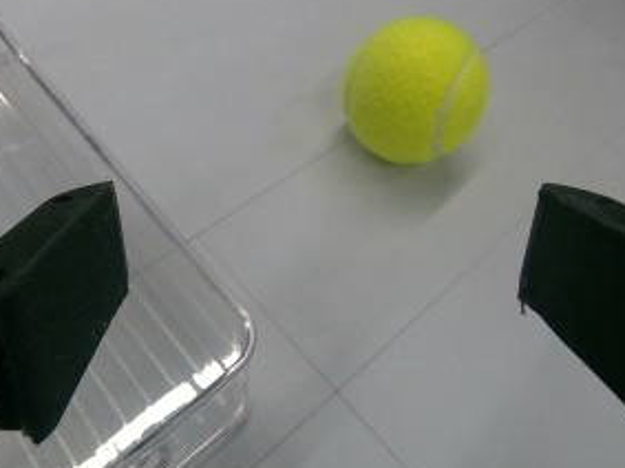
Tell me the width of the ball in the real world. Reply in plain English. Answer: To grasp the ball, the gripper must open about 2.5 inches.
